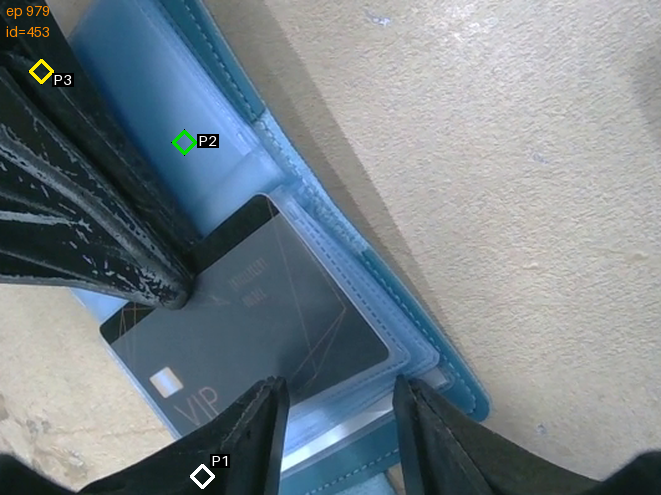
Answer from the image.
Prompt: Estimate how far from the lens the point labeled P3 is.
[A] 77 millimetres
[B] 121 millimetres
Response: B

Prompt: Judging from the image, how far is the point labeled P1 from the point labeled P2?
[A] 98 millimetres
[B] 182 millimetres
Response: A

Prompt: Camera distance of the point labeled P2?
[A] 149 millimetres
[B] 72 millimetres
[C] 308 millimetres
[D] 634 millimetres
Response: A

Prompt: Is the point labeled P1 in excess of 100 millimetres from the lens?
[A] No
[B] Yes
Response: A

